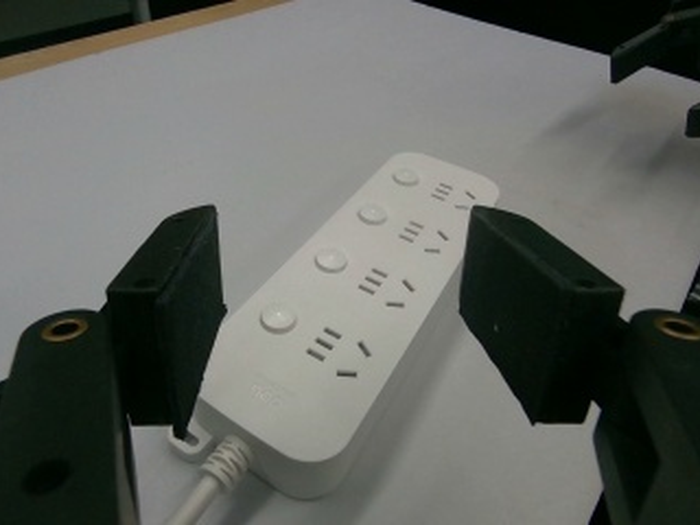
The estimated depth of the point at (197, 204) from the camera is 29.4 centimeters.
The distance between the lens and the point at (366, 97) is 43.1 centimeters.
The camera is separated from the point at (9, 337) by 20.7 centimeters.
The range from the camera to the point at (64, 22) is 161.3 centimeters.
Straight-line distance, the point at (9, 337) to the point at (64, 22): 187.9 centimeters.
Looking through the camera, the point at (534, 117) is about 43.2 centimeters away.
